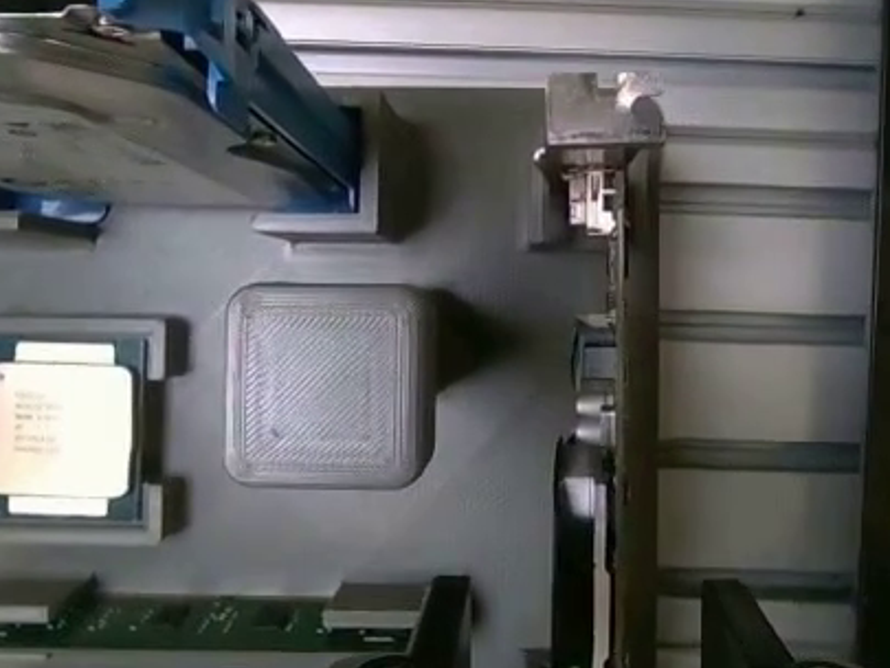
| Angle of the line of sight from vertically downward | 6° |
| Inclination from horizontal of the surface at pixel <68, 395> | 2° |
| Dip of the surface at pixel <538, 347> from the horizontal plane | 1° |
